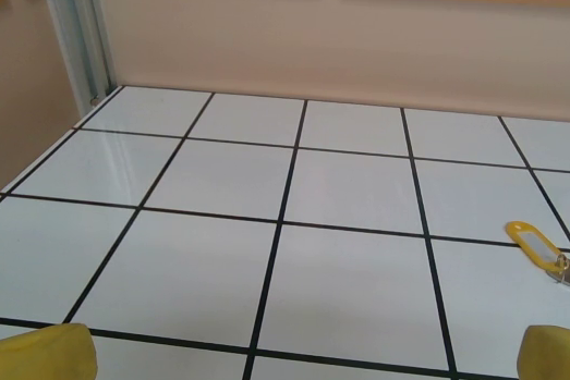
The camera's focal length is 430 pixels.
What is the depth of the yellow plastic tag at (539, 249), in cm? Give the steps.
Actual size ≈ 4.6 cm
Edges: (512, 222), (561, 271)
Apparent size = √((561 - 512)² + (271 - 222)²) = 69 px
Depth = focal length × actual size / apparent size = 430 × 4.6 / 69 = 28.7 cm
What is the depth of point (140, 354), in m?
0.21
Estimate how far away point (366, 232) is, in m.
0.29
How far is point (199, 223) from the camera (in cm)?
29.3
